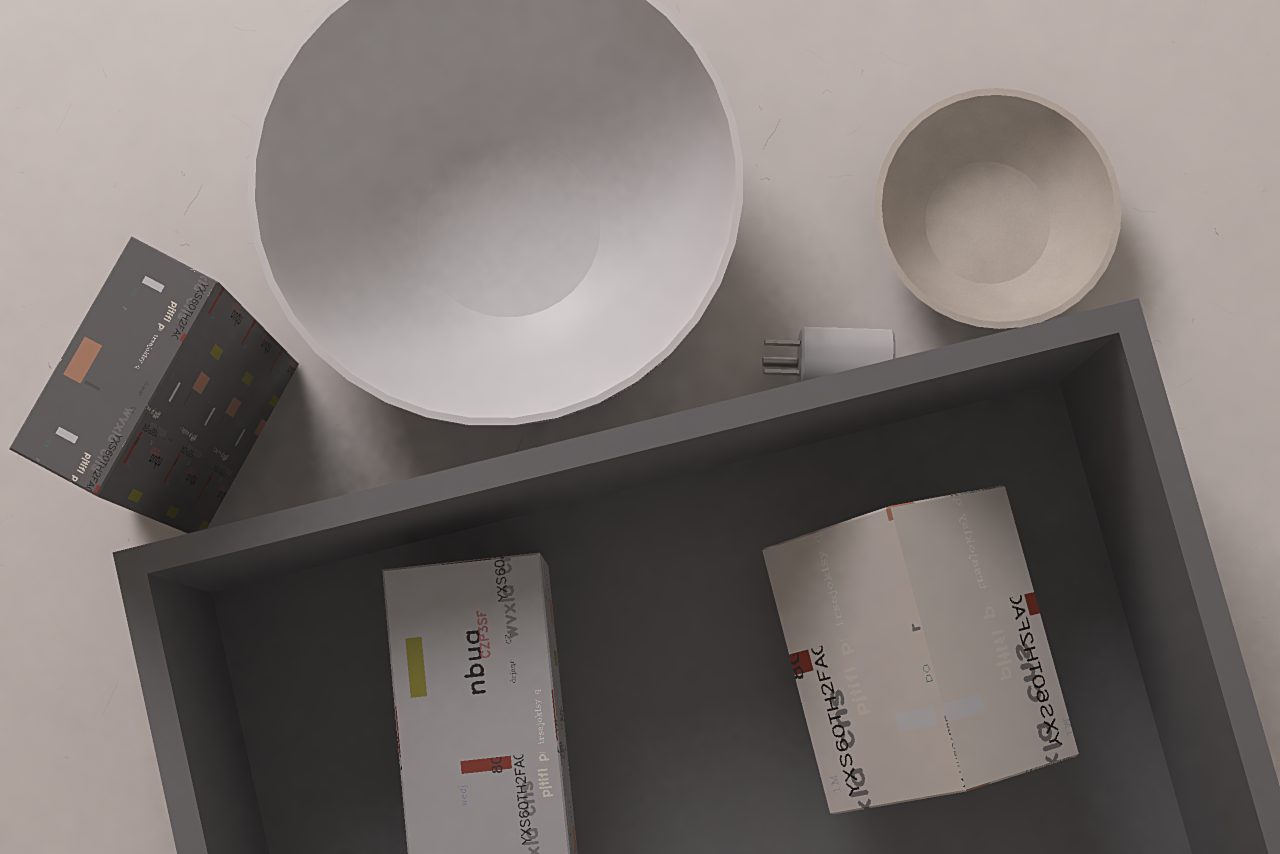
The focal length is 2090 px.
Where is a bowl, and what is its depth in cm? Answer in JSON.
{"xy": [998, 208], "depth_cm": 91.9}
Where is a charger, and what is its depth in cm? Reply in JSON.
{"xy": [831, 351], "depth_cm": 88.1}
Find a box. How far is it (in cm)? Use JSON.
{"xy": [919, 651], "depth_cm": 79.6}
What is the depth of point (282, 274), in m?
0.852
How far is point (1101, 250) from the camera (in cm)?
89.2
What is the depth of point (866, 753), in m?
0.824
